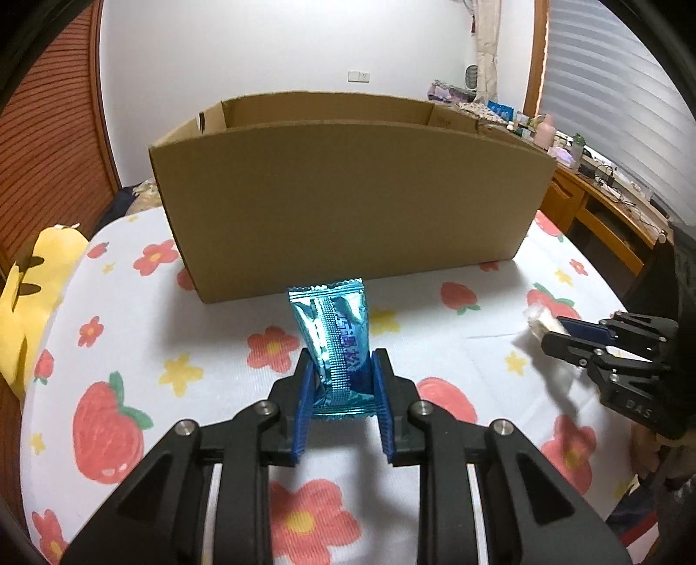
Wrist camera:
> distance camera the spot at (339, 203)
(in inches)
Around 6.0 inches.
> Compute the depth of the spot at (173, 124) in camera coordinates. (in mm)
Around 1371 millimetres.
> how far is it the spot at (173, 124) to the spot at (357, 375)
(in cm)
Around 216.9 centimetres.
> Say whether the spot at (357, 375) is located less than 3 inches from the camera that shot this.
No.
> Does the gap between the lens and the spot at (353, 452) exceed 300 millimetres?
No.
